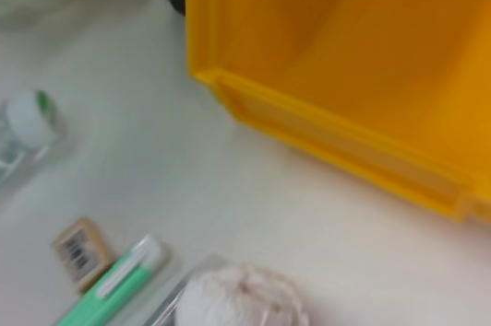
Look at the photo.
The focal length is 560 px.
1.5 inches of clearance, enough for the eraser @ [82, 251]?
yes
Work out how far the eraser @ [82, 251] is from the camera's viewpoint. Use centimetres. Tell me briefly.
Measured from the camera, the eraser @ [82, 251] is 28.1 centimetres away.
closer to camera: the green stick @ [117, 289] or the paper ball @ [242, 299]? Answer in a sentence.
The green stick @ [117, 289] and the paper ball @ [242, 299] differ in depth, and the closer of them is the paper ball.
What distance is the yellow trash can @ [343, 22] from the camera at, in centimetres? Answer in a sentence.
The yellow trash can @ [343, 22] is at a depth of 31.2 centimetres.
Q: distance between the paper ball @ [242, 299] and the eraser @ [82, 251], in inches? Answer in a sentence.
The distance of the paper ball @ [242, 299] from the eraser @ [82, 251] is about 3.9 inches.
